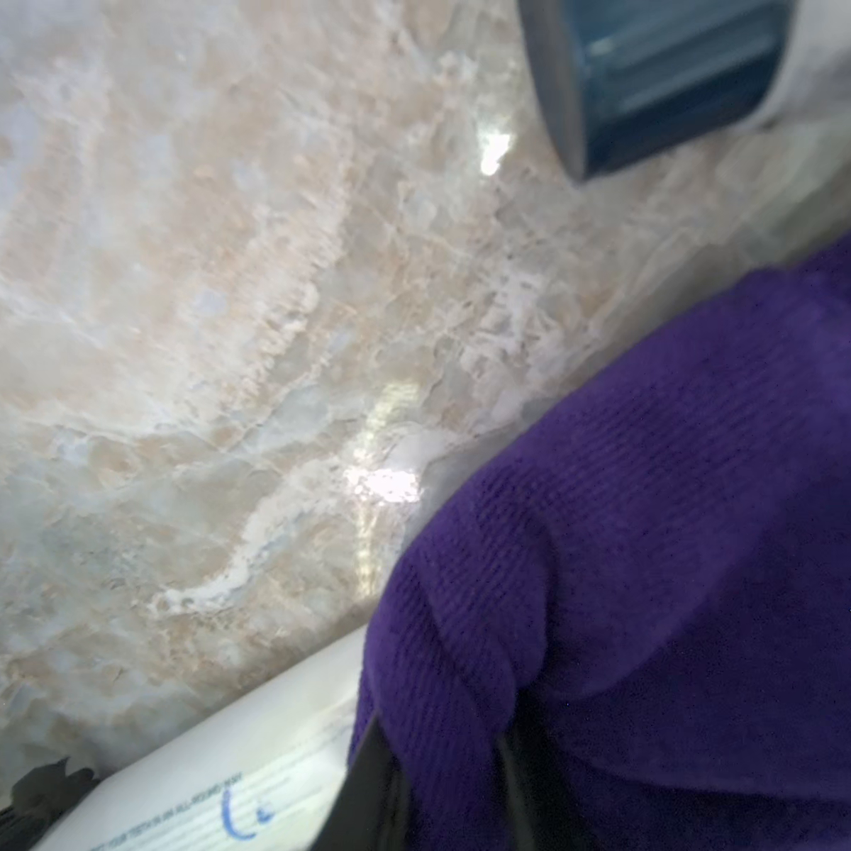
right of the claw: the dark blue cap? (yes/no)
yes
